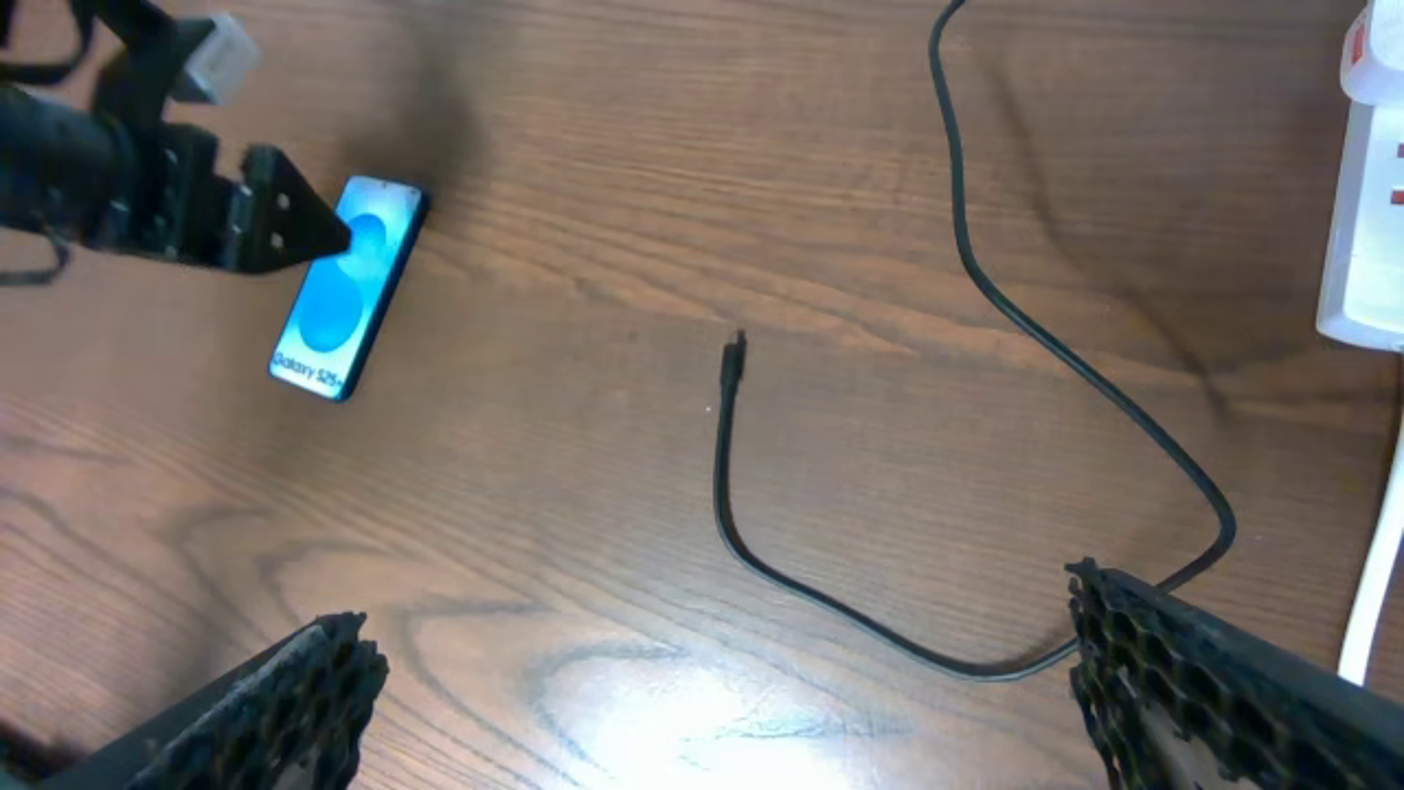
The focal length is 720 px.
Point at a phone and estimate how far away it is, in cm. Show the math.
Position in the image: (347, 286)
Opposite edges: (306, 389), (391, 182)
Size in pixels = √((391 - 306)² + (389 - 182)²) = 224 px
Physical size ≈ 15.3 cm
Distance = focal length × physical size / size in pixels = 720 × 15.3 / 224 = 49.2 cm
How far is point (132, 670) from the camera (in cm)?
48.2
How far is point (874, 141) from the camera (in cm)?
40.4
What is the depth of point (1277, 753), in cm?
6.3
